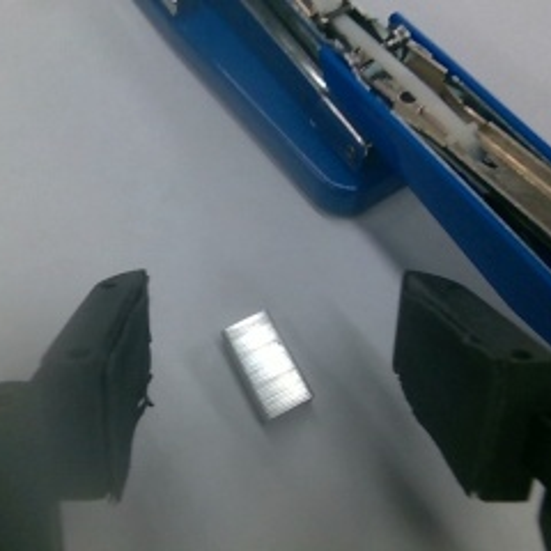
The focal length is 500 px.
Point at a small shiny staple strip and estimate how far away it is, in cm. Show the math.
Position in the image: (267, 366)
Edges: (241, 322), (288, 409)
Size in pixels = sqrt((288 - 241)^2 + (409 - 322)^2) = 99 px
Physical size: about 2.4 cm
Distance from the camera = focal length * physical size / size in pixels = 500 * 2.4 / 99 = 12.1 cm
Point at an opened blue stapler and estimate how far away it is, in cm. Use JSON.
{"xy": [384, 127], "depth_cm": 11.8}
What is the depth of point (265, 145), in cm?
15.0
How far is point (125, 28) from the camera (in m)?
0.172
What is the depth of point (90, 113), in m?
0.158
